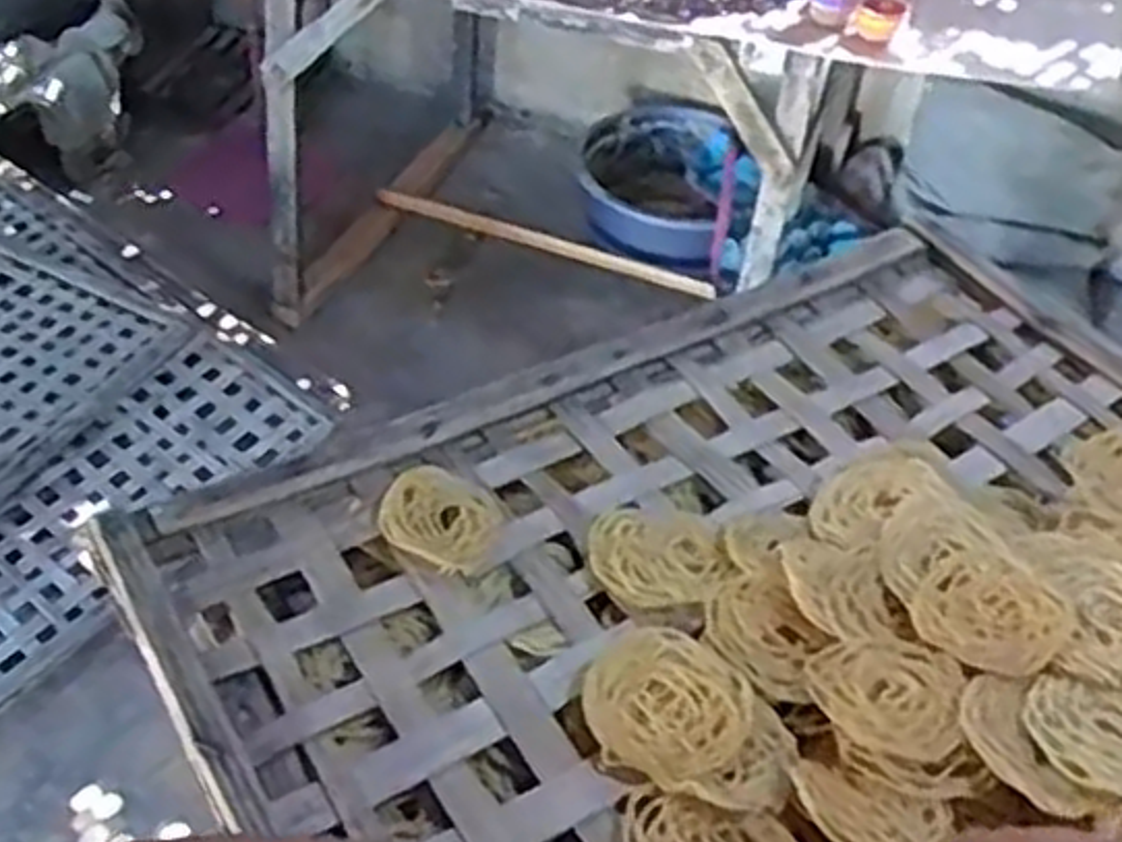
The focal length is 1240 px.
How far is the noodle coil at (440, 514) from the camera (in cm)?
61.7
